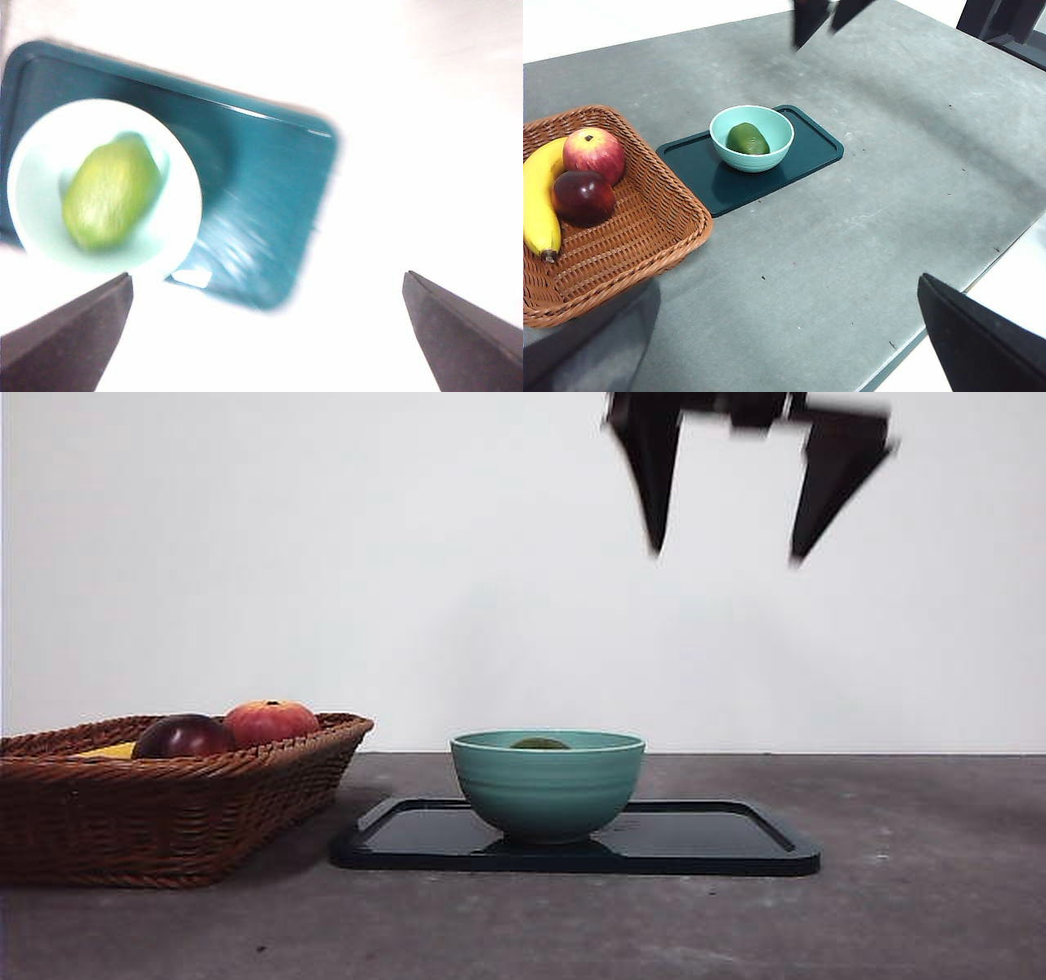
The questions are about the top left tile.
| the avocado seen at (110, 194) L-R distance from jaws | left 10 centimetres |
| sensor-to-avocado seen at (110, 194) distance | 23 centimetres |
